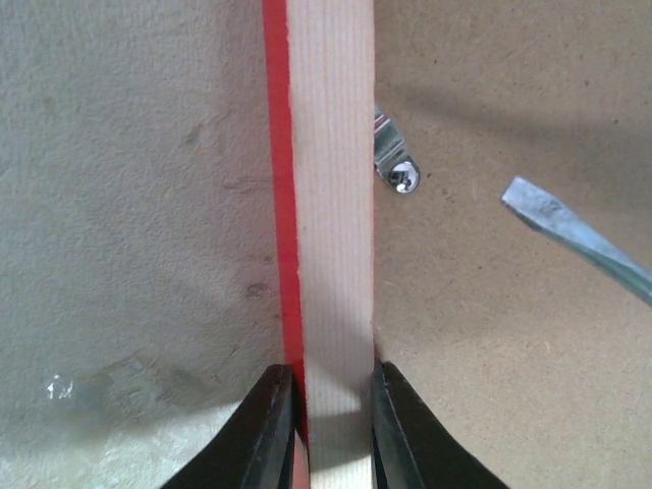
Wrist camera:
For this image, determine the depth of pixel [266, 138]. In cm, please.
8.5 centimeters
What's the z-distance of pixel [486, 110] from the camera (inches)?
3.5 inches
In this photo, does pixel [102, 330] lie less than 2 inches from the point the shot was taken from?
nope
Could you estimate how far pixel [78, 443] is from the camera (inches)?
3.5 inches
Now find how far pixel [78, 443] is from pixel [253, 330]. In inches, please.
1.8 inches
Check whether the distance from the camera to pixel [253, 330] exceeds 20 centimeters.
nope
